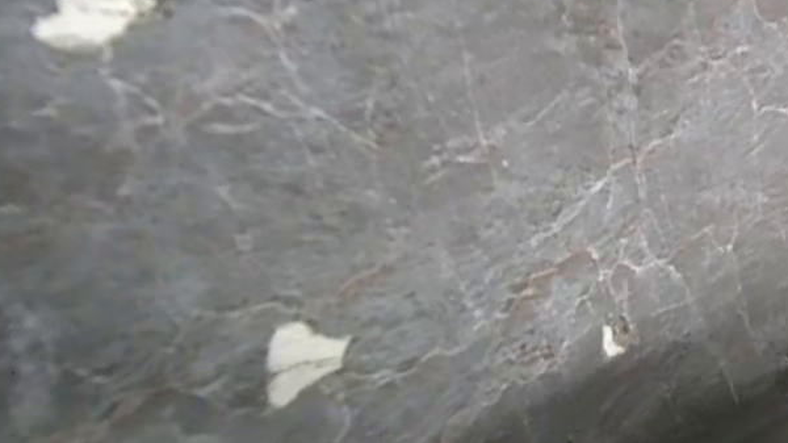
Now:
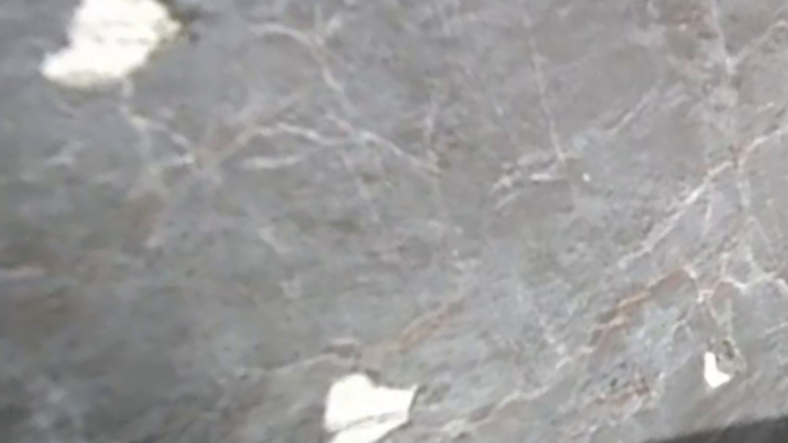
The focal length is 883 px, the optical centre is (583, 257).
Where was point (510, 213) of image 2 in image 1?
[437, 189]
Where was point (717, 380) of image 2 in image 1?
[614, 351]
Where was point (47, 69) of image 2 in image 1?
[38, 31]
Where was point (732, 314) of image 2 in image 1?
[628, 293]
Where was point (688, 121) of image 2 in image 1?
[595, 120]
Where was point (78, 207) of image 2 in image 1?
[58, 154]
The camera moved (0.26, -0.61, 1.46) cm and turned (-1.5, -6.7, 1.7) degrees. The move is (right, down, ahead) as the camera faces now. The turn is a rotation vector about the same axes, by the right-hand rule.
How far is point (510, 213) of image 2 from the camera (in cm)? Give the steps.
Same point in image 1: (437, 189)
Lens distortion: small
Without the rotation = (437, 189) rotated by (1.5, 6.7, -1.7) degrees = (539, 169)
Parallax in y = 169 - 213 = -44 px
Pixels from centre = 169 - 257 = -88 px
Depth = (focal length × move down - pixels from centre × move ahead) / parallax = (883 × (-0.61) - (-88) × 1.46) / (-44) = (-538.63 - (-128.48)) / (-44) = -410.15 / (-44) = 9.3 cm
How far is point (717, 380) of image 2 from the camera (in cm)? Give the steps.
Same point in image 1: (614, 351)
Lens distortion: small, but non-square pixels can throw off triangulation
Depth ≈ 12.0 cm
